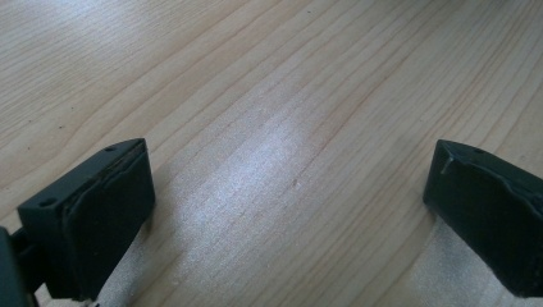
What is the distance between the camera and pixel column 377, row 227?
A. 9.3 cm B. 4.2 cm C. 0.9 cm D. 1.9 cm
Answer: A
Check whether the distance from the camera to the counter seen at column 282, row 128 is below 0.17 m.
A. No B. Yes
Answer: B
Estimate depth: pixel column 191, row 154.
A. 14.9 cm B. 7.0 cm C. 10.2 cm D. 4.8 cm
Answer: C
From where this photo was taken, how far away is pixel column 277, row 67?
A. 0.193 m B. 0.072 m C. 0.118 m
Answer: C
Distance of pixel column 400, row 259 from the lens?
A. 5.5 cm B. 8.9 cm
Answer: B
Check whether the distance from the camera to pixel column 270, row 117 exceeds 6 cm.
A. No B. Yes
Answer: B
